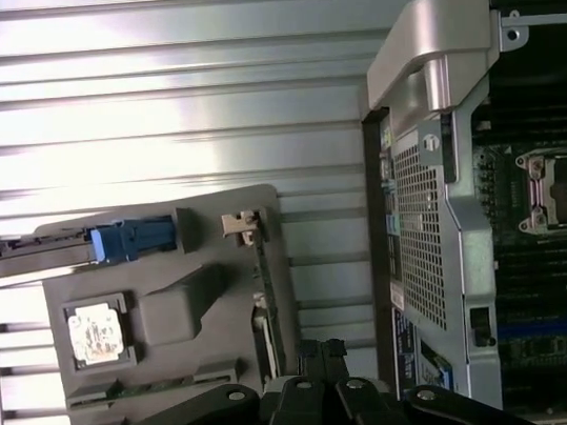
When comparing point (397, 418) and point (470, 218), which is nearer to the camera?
point (397, 418)

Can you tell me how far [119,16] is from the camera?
0.373m

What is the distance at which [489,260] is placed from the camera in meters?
0.201

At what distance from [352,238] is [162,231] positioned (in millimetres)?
165

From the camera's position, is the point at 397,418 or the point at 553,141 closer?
the point at 397,418

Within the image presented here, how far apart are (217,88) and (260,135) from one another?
0.056 metres

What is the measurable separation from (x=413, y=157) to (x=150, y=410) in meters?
0.309

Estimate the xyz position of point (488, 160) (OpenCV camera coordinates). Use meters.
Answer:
(0.176, -0.045, 0.350)

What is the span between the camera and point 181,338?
0.230m

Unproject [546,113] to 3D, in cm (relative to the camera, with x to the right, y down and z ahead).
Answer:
(22.5, -8.5, 34.7)

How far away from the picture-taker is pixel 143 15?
1.221 ft

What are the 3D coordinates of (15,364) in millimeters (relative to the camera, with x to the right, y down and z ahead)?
(-244, 138, 377)

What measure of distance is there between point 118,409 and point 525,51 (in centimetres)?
41.2

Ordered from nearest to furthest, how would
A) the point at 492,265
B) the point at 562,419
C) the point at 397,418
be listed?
the point at 397,418 < the point at 492,265 < the point at 562,419

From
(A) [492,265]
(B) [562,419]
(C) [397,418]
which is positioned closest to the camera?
(C) [397,418]

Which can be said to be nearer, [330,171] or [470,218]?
[470,218]

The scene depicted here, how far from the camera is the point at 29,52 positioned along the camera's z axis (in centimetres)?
37.6

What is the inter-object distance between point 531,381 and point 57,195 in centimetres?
45.1

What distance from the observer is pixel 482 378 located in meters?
0.202

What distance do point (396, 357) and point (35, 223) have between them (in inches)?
13.48

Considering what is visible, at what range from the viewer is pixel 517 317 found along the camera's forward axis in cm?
34.8

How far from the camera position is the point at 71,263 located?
0.222 meters

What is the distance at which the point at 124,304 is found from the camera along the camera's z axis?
0.356 meters
